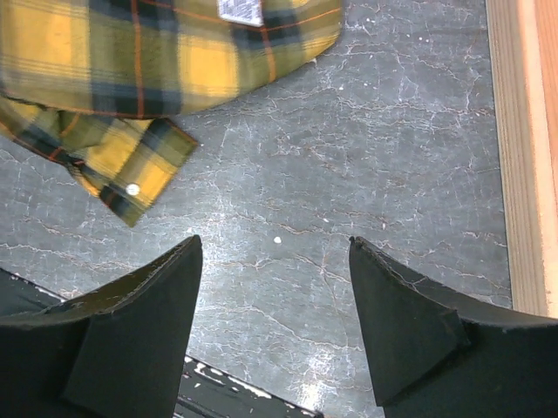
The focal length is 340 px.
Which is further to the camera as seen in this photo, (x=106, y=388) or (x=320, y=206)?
(x=320, y=206)

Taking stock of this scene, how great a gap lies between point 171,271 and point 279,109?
0.30 m

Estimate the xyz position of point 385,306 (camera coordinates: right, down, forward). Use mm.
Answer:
(32, 29, 100)

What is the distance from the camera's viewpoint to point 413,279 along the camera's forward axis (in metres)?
0.10

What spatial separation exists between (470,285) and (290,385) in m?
0.21

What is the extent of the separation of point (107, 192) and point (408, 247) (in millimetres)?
332

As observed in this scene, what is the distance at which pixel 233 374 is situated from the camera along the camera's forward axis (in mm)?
353

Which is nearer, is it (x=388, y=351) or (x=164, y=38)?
(x=388, y=351)

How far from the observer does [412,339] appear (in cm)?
8.1

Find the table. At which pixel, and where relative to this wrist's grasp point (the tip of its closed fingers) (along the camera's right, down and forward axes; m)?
(392, 131), offset (0.122, -0.101, 0.209)

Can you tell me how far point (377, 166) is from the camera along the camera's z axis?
0.36 m

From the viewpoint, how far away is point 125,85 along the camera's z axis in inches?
12.55

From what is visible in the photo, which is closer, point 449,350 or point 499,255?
point 449,350

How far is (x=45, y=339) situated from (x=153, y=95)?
0.32m

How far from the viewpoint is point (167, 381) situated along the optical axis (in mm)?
103

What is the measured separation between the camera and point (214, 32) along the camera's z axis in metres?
0.34

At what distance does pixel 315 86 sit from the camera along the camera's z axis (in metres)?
0.37

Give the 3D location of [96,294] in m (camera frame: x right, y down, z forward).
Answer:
(-0.047, 0.022, 0.087)
